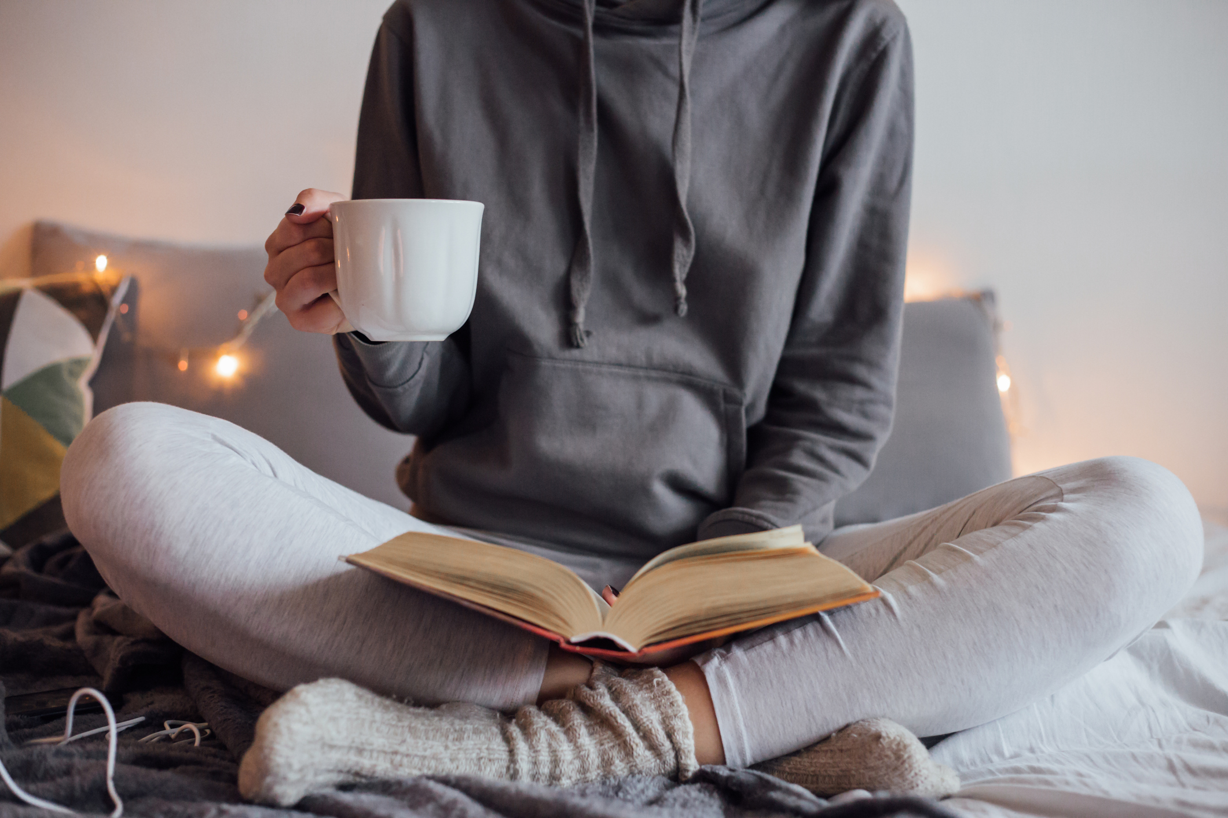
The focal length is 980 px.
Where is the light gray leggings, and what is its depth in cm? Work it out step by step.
Pixel: (766, 687)
Endpoints: (70, 524), (1153, 618)
Size in the image = sqrt((1153 - 70)**2 + (618 - 524)**2) = 1087 px
Real size ~ 63.4 cm
Depth = focal length * real size / size in the image = 980 * 63.4 / 1087 = 57.2 cm
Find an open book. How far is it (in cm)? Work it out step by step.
Pixel: (642, 606)
Endpoints: (344, 558), (875, 595)
Size in the image = sqrt((875 - 344)**2 + (595 - 558)**2) = 532 px
Real size ~ 28.0 cm
Depth = focal length * real size / size in the image = 980 * 28.0 / 532 = 51.6 cm
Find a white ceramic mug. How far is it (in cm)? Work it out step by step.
Pixel: (405, 265)
Endpoints: (337, 273), (477, 257)
Size in the image = sqrt((477 - 337)**2 + (273 - 257)**2) = 141 px
Real size ~ 7.8 cm
Depth = focal length * real size / size in the image = 980 * 7.8 / 141 = 54.2 cm
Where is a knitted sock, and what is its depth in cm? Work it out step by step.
Pixel: (467, 736)
Endpoints: (246, 754), (688, 725)
Size in the image = sqrt((688 - 246)**2 + (754 - 725)**2) = 443 px
Real size ~ 23.5 cm
Depth = focal length * real size / size in the image = 980 * 23.5 / 443 = 52.0 cm
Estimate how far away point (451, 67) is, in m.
0.812
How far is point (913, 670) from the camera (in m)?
0.556
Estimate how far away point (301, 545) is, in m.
0.572
